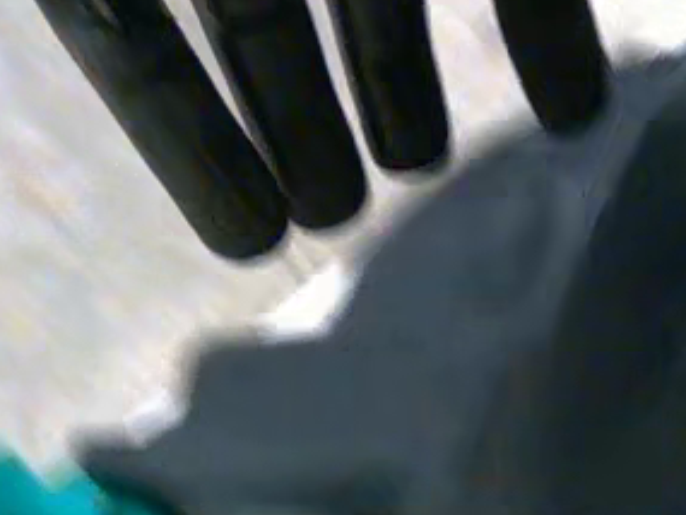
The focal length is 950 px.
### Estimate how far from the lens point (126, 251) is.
616 mm

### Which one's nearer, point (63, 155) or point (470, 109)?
Point (63, 155)

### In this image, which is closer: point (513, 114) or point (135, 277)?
Point (135, 277)

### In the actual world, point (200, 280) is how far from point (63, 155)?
110 mm

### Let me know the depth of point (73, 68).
597 mm

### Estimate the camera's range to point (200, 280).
635 mm

